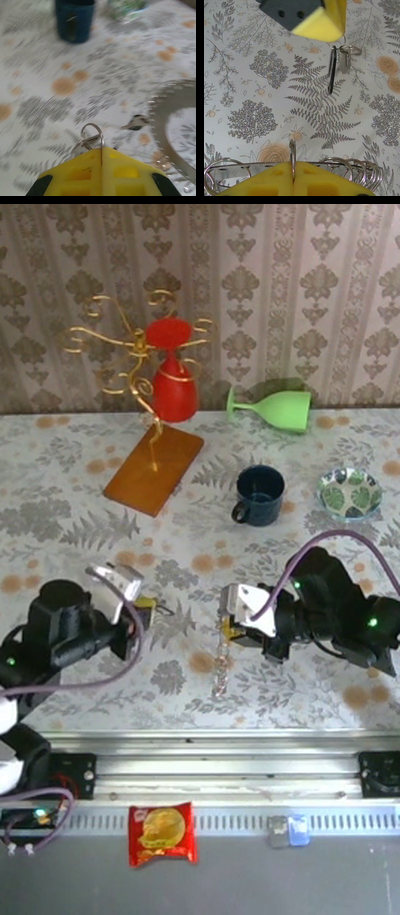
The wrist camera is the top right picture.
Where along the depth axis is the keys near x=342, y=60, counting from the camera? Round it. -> 14 inches
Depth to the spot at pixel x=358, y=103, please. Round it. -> 12 inches
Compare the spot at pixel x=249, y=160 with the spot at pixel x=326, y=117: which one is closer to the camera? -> the spot at pixel x=249, y=160
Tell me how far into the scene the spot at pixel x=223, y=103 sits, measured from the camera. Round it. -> 11 inches
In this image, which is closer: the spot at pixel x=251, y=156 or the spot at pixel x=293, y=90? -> the spot at pixel x=251, y=156
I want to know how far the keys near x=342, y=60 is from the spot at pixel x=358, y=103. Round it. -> 3 inches
